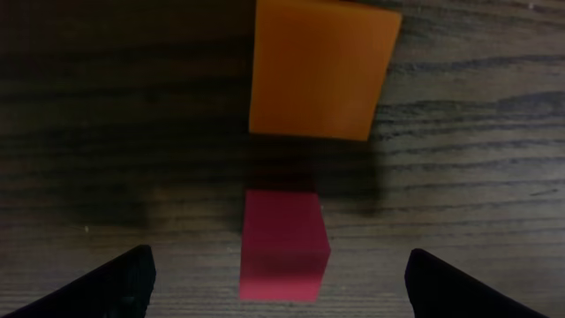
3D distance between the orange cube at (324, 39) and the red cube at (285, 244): 5.8 centimetres
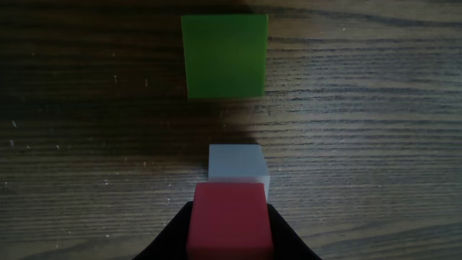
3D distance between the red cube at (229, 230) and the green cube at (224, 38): 5.9 centimetres
